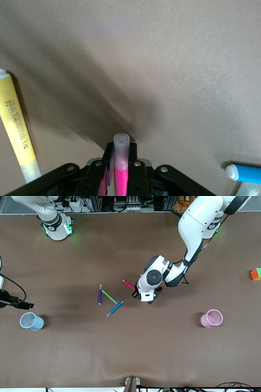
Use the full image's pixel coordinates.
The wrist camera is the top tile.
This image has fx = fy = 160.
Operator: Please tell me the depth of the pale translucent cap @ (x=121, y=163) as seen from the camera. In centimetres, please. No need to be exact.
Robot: It's 15 cm away.
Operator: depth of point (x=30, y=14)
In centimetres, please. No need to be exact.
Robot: 11 cm or so.
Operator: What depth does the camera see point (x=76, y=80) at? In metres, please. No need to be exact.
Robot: Roughly 0.13 m.
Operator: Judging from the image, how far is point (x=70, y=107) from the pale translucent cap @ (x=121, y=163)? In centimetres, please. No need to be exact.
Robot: roughly 7 cm
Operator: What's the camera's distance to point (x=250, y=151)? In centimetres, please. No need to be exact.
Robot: About 16 cm from the camera.
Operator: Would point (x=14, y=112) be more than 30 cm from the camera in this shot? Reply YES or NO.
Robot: NO
